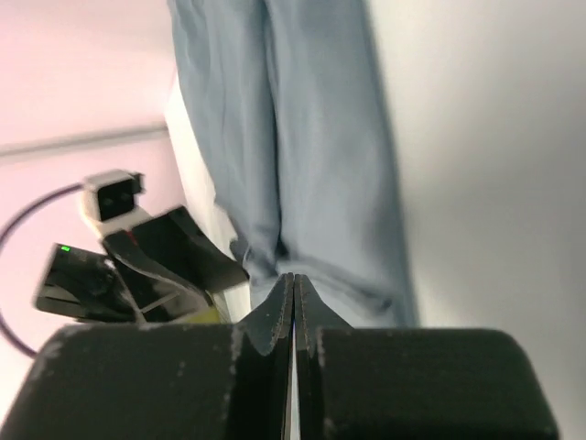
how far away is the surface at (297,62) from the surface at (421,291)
approx. 13cm
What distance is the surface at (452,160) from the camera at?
approx. 14cm
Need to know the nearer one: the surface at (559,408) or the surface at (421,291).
the surface at (559,408)
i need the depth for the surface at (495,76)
approx. 12cm
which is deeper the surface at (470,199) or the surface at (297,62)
the surface at (297,62)
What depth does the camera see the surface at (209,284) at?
approx. 34cm
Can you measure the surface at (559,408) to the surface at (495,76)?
approx. 12cm
